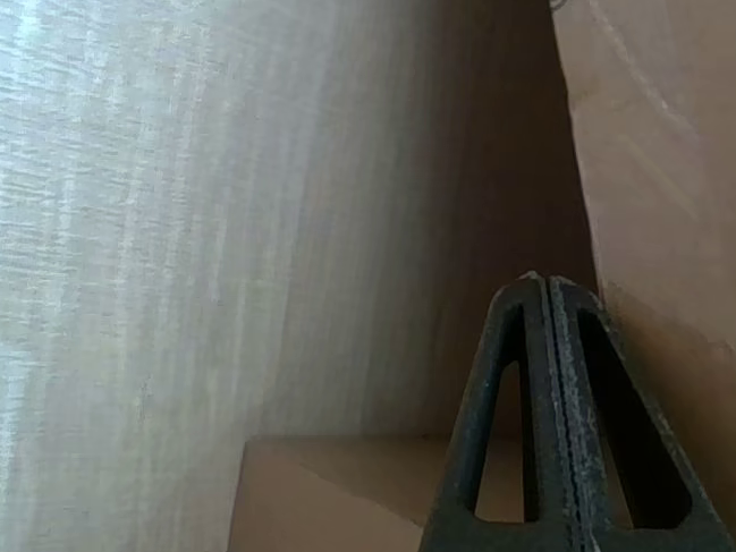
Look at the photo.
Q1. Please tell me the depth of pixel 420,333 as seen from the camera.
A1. 25.8 cm

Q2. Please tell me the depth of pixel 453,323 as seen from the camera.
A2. 26.7 cm

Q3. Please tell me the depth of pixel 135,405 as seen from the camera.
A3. 20.0 cm

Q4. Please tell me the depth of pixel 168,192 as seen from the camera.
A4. 21.0 cm

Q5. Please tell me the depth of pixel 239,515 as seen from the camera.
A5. 21.2 cm

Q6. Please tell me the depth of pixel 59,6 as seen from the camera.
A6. 19.2 cm

